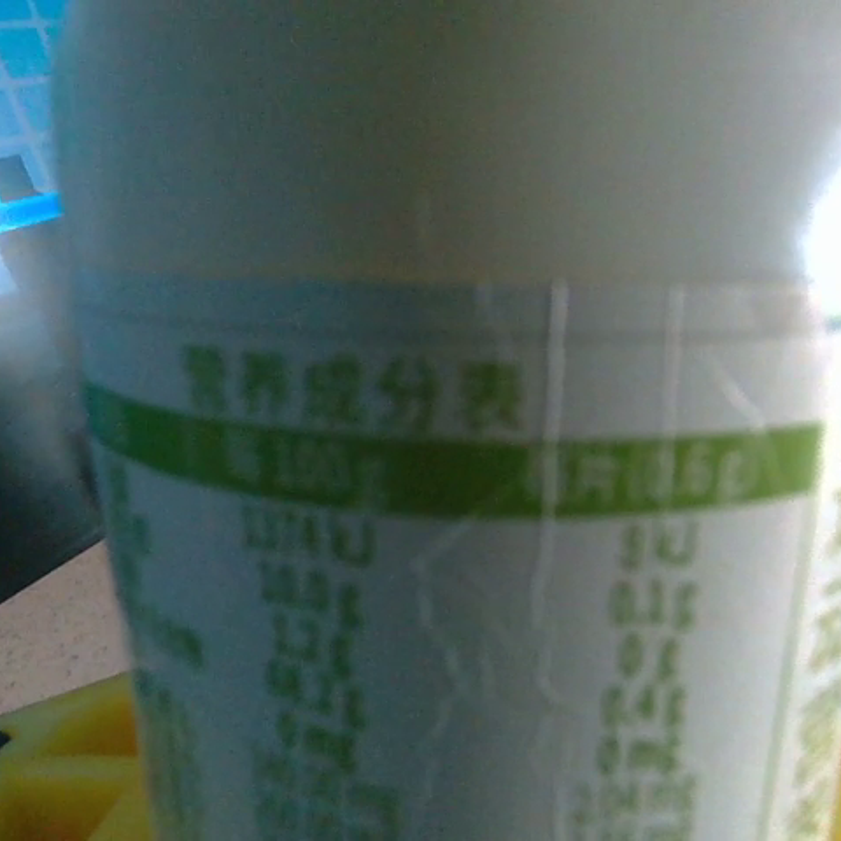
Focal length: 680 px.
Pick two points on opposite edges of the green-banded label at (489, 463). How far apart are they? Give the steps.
Physical size ≈ 5.0 cm
Opposite edges: (101, 443), (813, 481)
Size in the image = √((813 − 101)² + (481 − 443)²) = 713 px
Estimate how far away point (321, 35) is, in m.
0.040
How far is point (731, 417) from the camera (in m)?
0.041
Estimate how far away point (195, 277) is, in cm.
4.3
